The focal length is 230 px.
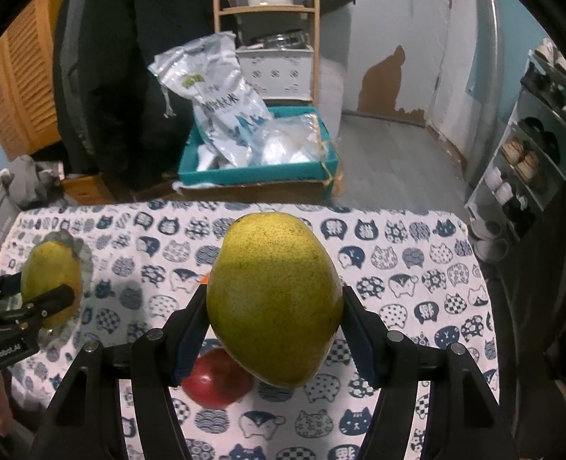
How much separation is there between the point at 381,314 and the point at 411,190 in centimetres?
89.1

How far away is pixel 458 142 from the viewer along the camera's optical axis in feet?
3.821

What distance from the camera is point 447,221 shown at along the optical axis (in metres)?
0.329

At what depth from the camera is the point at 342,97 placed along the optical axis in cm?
91.9

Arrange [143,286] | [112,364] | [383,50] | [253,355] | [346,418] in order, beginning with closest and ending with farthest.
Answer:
[112,364] < [253,355] < [346,418] < [143,286] < [383,50]

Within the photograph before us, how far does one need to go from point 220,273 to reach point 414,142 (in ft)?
5.132

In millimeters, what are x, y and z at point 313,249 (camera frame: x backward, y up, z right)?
(-93, -8, 12)

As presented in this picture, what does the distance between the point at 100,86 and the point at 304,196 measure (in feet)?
1.896

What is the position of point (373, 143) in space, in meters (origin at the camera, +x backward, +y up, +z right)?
(-1.204, 0.498, 0.527)

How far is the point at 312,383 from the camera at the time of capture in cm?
22.2

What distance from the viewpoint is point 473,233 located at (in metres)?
0.794

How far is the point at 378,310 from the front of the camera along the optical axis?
0.274 metres

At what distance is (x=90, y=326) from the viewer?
0.218 meters

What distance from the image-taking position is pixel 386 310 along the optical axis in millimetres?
273

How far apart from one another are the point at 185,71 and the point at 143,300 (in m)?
0.451

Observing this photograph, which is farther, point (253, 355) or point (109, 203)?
point (109, 203)

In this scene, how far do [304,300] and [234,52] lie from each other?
0.607 meters

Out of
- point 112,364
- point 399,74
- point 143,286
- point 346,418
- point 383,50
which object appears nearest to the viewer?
point 112,364

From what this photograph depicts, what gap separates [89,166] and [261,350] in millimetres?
800

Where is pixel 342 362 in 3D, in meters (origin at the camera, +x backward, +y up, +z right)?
(-0.235, -0.156, 0.071)

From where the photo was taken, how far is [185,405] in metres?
0.192

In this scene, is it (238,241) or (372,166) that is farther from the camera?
(372,166)

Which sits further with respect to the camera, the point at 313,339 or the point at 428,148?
the point at 428,148
